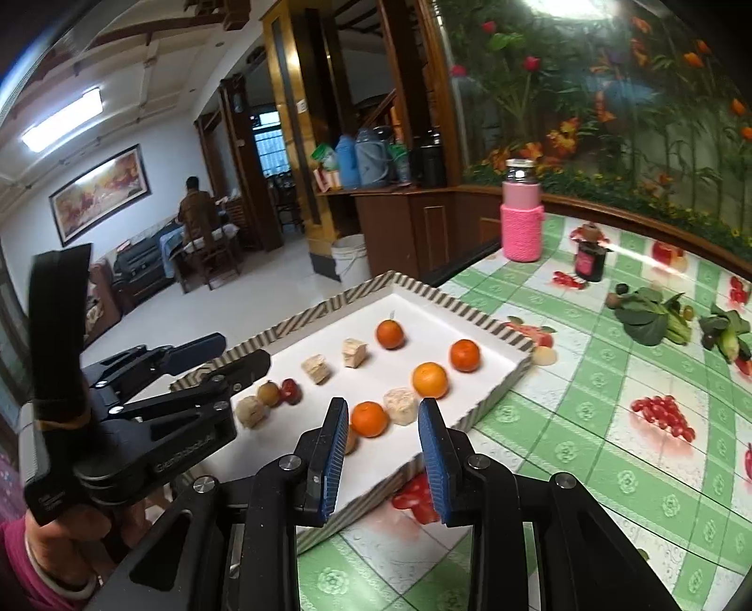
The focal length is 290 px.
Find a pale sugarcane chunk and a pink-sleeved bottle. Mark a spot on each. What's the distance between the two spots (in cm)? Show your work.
Pale sugarcane chunk: at (353, 348), depth ~ 29.1 cm
Pink-sleeved bottle: at (520, 208), depth ~ 42.0 cm
Gap in the image plane ~ 35.4 cm
Depth gap = 42.0 - 29.1 = 12.9 cm
Total distance = sqrt(gap in the image plane**2 + depth gap**2) = sqrt(35.4**2 + 12.9**2) = 37.7 cm
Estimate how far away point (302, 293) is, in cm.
222.4
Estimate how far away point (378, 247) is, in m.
1.724
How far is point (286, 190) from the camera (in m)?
3.761
